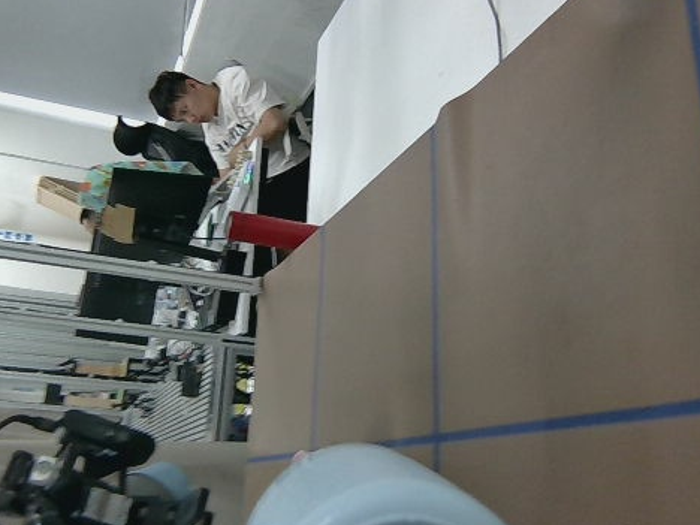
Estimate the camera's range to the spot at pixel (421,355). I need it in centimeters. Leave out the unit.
85.2

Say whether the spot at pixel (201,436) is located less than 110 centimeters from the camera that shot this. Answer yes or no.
No

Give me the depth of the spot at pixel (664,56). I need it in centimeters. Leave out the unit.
55.3

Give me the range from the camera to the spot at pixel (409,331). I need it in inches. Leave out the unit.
35.1

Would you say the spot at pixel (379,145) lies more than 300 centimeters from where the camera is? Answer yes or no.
No

